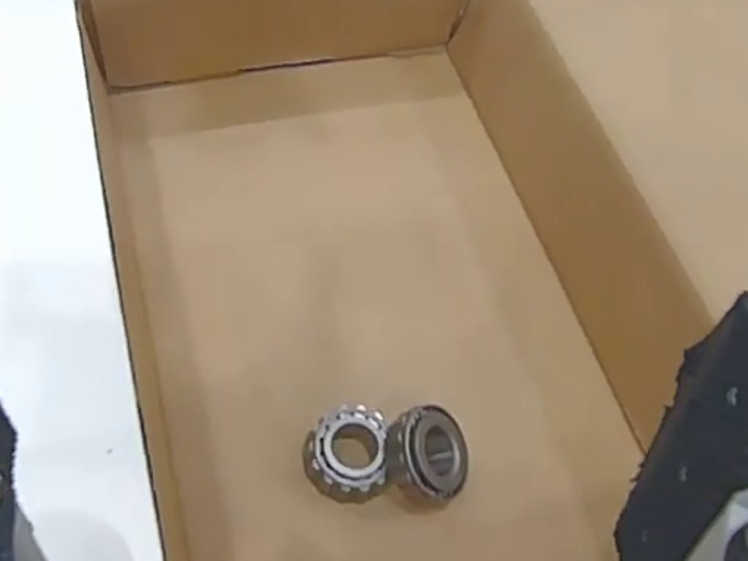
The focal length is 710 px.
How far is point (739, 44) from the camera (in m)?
0.32
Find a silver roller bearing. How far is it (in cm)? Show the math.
Position in the image: (342, 451)
Endpoints: (344, 407), (347, 501)
Size in pixels = sqrt((347 - 344)^2 + (501 - 407)^2) = 94 px
True size ≈ 3.7 cm
Depth = focal length * true size / size in pixels = 710 * 3.7 / 94 = 27.9 cm
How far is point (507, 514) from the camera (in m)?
0.29
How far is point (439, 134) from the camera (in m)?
0.38
